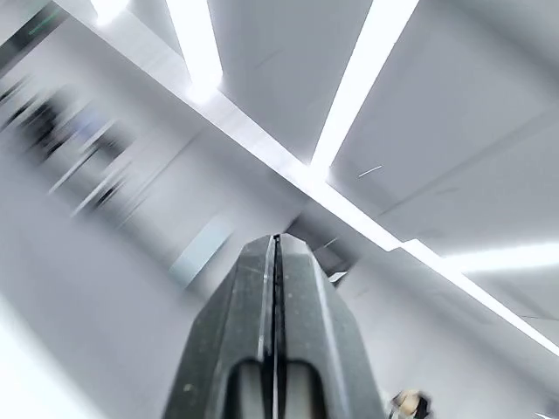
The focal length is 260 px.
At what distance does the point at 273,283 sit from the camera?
6.7 cm

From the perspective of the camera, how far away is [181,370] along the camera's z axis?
58 millimetres

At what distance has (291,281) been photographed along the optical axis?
67mm

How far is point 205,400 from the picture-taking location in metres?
0.051

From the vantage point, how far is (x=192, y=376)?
5.6cm

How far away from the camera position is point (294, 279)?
0.220 ft

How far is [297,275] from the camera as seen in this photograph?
0.223 feet

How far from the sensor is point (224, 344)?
5.8 centimetres

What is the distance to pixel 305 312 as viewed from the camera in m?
0.061
